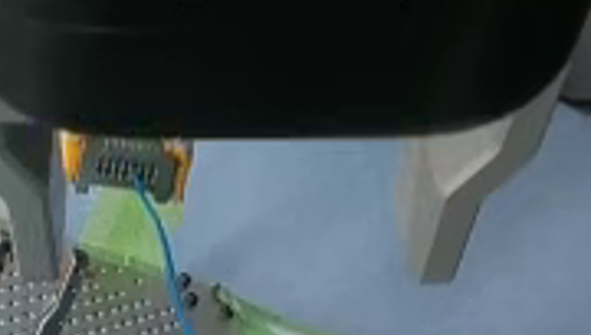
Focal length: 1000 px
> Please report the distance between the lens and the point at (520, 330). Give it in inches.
40.0 in
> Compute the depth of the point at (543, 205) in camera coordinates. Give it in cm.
115.3 cm
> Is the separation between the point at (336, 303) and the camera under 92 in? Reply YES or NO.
YES
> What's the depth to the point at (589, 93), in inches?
50.0 in
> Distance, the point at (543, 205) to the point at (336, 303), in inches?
12.2 in
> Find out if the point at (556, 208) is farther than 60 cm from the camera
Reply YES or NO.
YES
